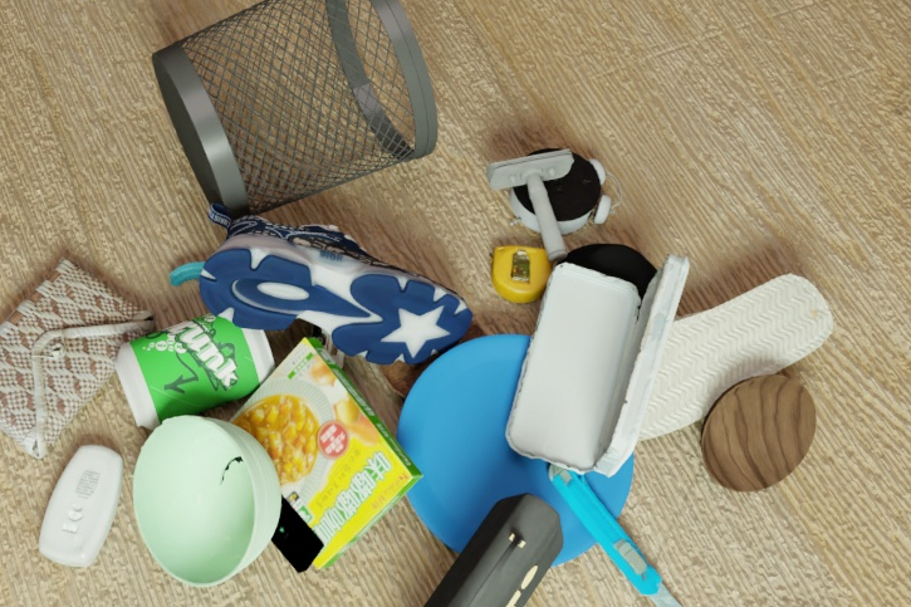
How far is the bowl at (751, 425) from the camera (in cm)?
108.7
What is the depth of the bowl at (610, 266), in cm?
117.7
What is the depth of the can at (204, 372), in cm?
110.5
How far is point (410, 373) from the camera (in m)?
1.132
